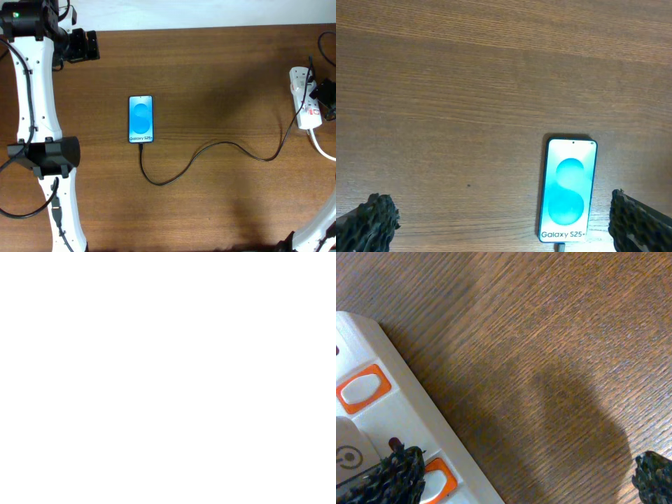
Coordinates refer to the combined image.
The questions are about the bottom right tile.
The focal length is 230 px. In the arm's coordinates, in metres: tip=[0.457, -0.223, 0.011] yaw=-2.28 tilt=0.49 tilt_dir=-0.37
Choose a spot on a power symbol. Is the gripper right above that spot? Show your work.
Power symbol: at (339, 455)
Going straight down, the gripper lands at: (540, 447)
Error right in the image: about -0.065 m
Error up in the image: about 0.006 m (measured in the arm's xy plane; from this camera angle, the point appears below the landing spot)
Image right, in the arm's axes = (cos(yaw), sin(yaw)) = (cos(-2.28), sin(-2.28)) = (-0.651, -0.759)
Image up, in the arm's axes = (-sin(yaw), cos(yaw)) = (0.759, -0.651)
Move = error right * image right + error up * image up = -0.065 * (-0.651, -0.759) + 0.006 * (0.759, -0.651) = (0.047, 0.045) m
Goal = tip + move = (0.457, -0.223) + (0.047, 0.045) = (0.504, -0.178) m
Length of the move = sqrt(0.047^2 + 0.045^2) = 0.065 m
Lined up (within 0.02 m)? 0.065 >= 0.02, so no
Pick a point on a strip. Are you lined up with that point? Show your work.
Strip: at (381, 419)
Going straight down, the gripper lands at: (540, 447)
Error right in the image: about -0.067 m
Error up in the image: about 0.015 m
Image right, in the arm's axes = (cos(yaw), sin(yaw)) = (cos(-2.28), sin(-2.28)) = (-0.651, -0.759)
Image up, in the arm's axes = (-sin(yaw), cos(yaw)) = (0.759, -0.651)
Move = error right * image right + error up * image up = -0.067 * (-0.651, -0.759) + 0.015 * (0.759, -0.651) = (0.055, 0.041) m
Goal = tip + move = (0.457, -0.223) + (0.055, 0.041) = (0.512, -0.182) m
Length of the move = sqrt(0.055^2 + 0.041^2) = 0.069 m
Lined up (within 0.02 m)? 0.069 >= 0.02, so no
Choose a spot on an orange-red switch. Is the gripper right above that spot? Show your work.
Orange-red switch: at (436, 480)
Going straight down, the gripper lands at: (540, 447)
Error right in the image: about -0.040 m
Error up in the image: about -0.010 m
Image right, in the arm's axes = (cos(yaw), sin(yaw)) = (cos(-2.28), sin(-2.28)) = (-0.651, -0.759)
Image up, in the arm's axes = (-sin(yaw), cos(yaw)) = (0.759, -0.651)
Move = error right * image right + error up * image up = -0.040 * (-0.651, -0.759) + (-0.010) * (0.759, -0.651) = (0.018, 0.037) m
Goal = tip + move = (0.457, -0.223) + (0.018, 0.037) = (0.475, -0.186) m
Length of the move = sqrt(0.018^2 + 0.037^2) = 0.041 m
Lined up (within 0.02 m)? 0.041 >= 0.02, so no
